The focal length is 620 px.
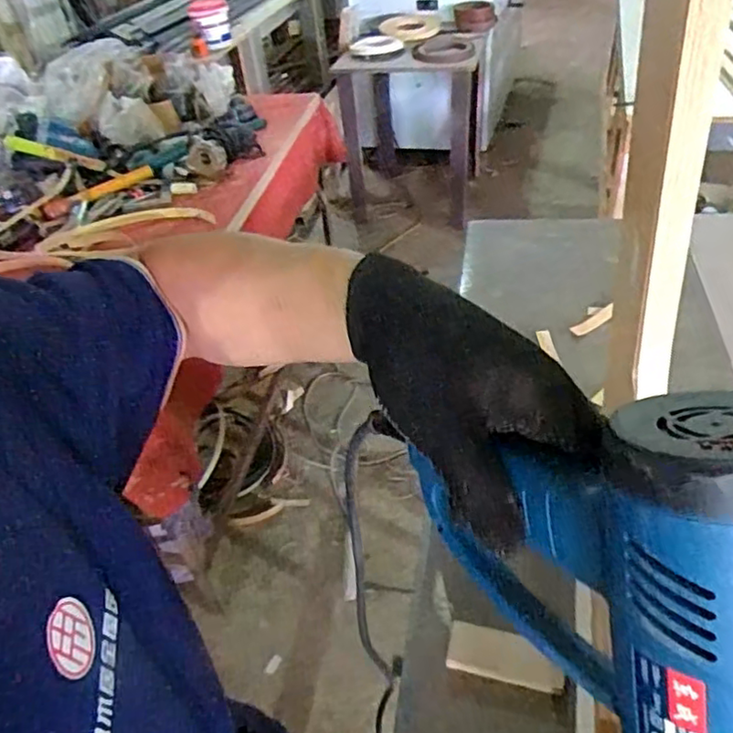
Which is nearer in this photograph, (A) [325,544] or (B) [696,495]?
(B) [696,495]

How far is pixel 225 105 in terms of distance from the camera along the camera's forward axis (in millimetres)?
1890

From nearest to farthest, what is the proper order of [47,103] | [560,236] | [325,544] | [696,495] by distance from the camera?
1. [696,495]
2. [560,236]
3. [325,544]
4. [47,103]

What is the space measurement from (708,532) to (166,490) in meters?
1.08

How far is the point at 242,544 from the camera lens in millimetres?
1716

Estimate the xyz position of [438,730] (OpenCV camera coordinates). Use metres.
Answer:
(0.076, 0.384, 0.657)

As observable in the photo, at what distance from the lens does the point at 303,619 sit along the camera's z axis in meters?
1.57

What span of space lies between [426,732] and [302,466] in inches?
51.02

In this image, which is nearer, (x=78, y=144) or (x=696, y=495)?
(x=696, y=495)

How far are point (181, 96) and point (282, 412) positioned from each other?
3.332 feet

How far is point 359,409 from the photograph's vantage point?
2.10 metres

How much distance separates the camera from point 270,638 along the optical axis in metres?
1.54

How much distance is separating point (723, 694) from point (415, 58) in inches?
102.77

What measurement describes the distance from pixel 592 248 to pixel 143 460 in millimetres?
1002

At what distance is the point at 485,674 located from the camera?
68.1cm

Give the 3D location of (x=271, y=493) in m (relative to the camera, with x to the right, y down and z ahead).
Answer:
(-0.277, 0.370, 1.821)

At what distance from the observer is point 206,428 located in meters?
1.94

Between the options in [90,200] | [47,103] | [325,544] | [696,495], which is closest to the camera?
[696,495]

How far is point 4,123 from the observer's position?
1.70m

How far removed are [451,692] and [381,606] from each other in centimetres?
91.8

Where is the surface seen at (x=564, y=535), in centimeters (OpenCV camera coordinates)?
(8.2, 7.0, 25.7)

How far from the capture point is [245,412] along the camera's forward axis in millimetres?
1982

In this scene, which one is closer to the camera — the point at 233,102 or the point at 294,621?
the point at 294,621
